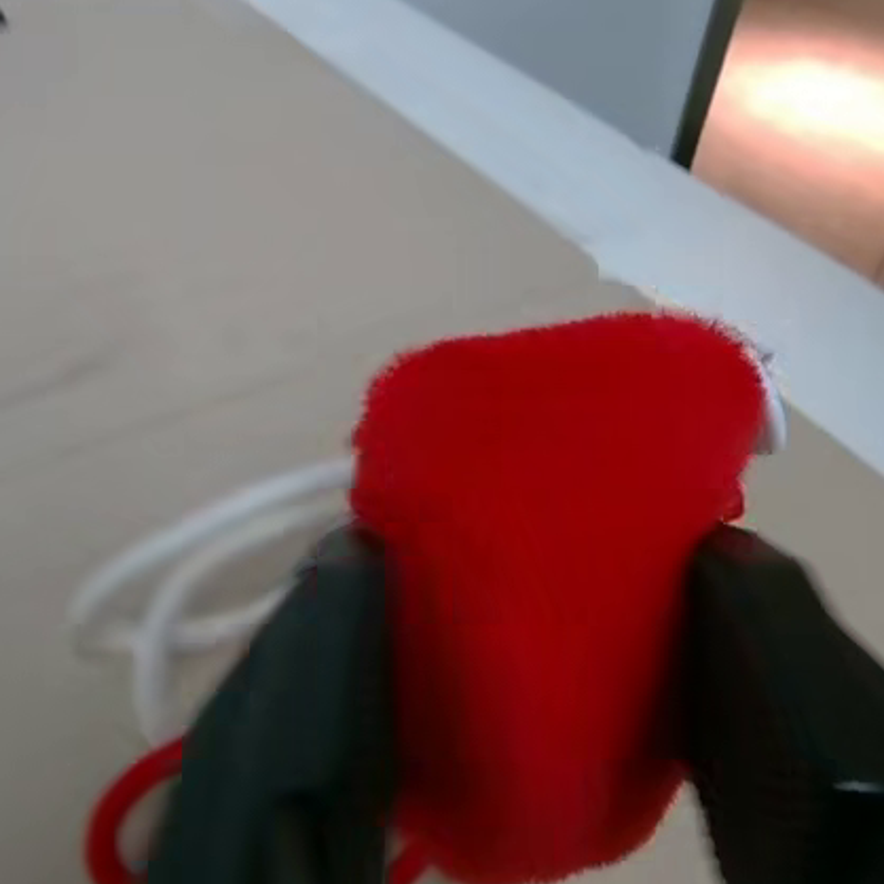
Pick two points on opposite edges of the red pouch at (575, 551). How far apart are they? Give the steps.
Physical size ~ 5.3 cm
Opposite edges: (542, 326), (620, 858)
Apparent size = sqrt((620 - 542)**2 + (858 - 326)**2) = 538 px
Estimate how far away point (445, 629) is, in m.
0.075
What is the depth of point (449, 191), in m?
0.303
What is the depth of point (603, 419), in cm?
7.9
